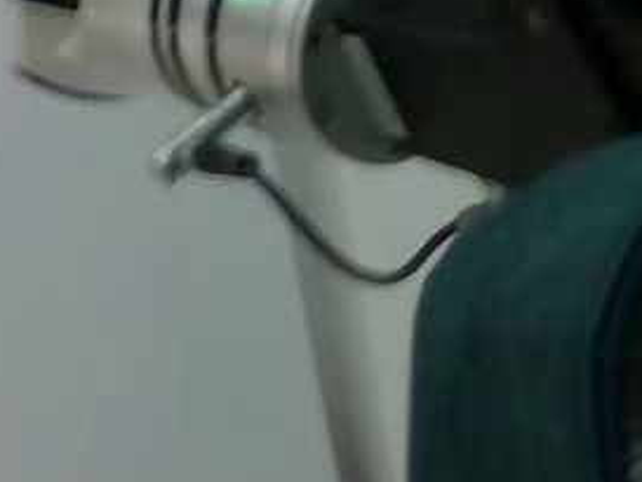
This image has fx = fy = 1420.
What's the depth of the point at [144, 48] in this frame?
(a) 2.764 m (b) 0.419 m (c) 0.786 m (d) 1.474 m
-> b
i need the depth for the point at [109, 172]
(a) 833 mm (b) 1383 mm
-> b
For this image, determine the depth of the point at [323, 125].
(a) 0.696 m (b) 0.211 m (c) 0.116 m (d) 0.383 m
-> d
